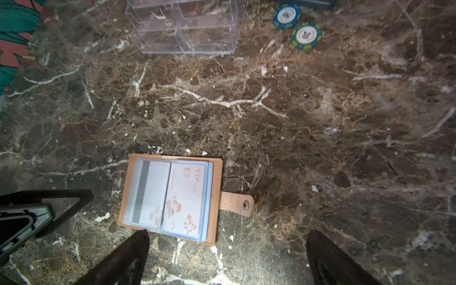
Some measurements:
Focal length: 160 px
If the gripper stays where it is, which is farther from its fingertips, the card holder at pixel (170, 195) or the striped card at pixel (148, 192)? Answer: the striped card
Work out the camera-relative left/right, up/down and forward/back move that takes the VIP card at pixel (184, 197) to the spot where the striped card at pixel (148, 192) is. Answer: 6.0 cm left, then 0.1 cm up, then 2.0 cm forward
